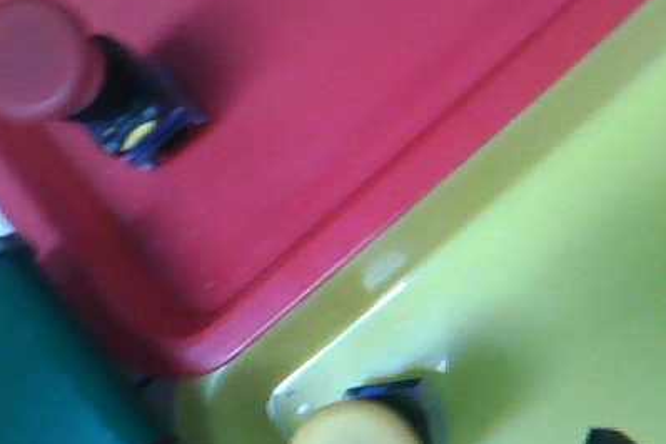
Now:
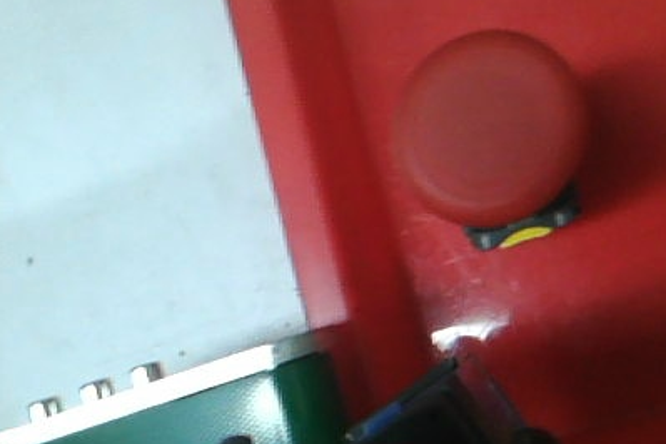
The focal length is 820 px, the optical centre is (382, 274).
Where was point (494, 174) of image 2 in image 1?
[44, 82]
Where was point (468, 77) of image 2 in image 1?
[7, 31]
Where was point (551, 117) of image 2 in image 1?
[63, 33]
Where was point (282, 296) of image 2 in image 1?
hidden
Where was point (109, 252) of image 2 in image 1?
out of view
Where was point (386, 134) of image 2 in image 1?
[57, 126]
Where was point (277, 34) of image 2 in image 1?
out of view
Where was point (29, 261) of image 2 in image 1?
out of view
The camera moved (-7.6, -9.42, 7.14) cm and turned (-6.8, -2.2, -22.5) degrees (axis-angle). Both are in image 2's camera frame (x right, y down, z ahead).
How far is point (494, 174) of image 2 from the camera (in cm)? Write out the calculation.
Same point in image 1: (44, 82)
Lens distortion: small
With the camera's turn undone = (44, 82) rotated by (6.8, 2.2, 22.5) degrees = (186, -133)
Disparity in x = 186 - 494 = -308 px
Pixels from centre = 186 - 382 = -196 px
Depth = (focal length × move right - pixels from centre × move ahead) / disparity = (820 × (-7.6) - (-196) × 7.14) / (-308) = (-6232 - (-1399.44)) / (-308) = -4832.56 / (-308) = 15.7 cm
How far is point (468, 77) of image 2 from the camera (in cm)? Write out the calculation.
Same point in image 1: (7, 31)
Lens distortion: small
With the camera's turn undone = (7, 31) rotated by (6.8, 2.2, 22.5) degrees = (169, -199)
Disparity in x = 169 - 468 = -299 px
Pixels from centre = 169 - 382 = -213 px
Depth = (focal length × move right - pixels from centre × move ahead) / disparity = (820 × (-7.6) - (-213) × 7.14) / (-299) = (-6232 - (-1520.82)) / (-299) = -4711.18 / (-299) = 15.8 cm
